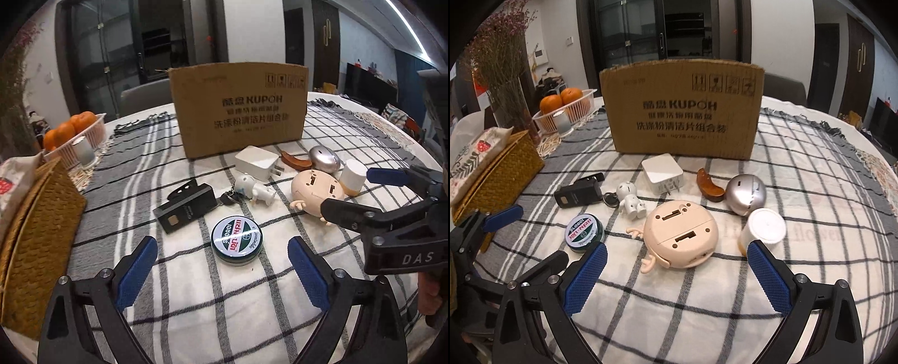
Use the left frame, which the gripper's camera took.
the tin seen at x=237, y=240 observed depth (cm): 15.1
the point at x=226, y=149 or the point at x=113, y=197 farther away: point at x=226, y=149
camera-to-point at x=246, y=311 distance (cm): 11.8
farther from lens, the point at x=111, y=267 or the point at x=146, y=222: point at x=146, y=222
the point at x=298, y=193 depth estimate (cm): 17.6
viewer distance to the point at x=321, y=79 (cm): 212.6
